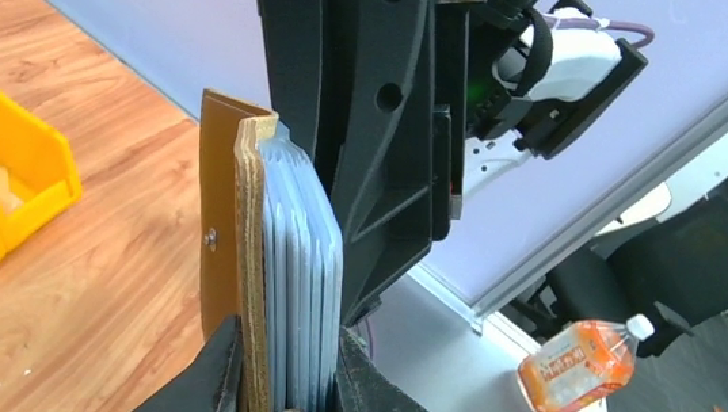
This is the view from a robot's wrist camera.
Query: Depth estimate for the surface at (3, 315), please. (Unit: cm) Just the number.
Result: 48.4
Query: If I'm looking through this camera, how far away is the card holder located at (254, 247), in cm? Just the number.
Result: 10.2
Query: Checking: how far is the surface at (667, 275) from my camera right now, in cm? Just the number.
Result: 253.9
